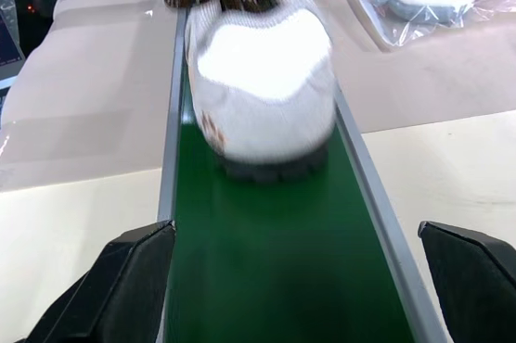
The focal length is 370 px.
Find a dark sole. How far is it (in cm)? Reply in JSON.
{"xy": [264, 173], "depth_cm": 14.2}
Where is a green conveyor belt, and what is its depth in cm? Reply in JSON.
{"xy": [247, 256], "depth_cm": 11.4}
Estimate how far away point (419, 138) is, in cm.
25.0
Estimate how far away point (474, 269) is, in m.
0.078
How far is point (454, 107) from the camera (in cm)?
27.2
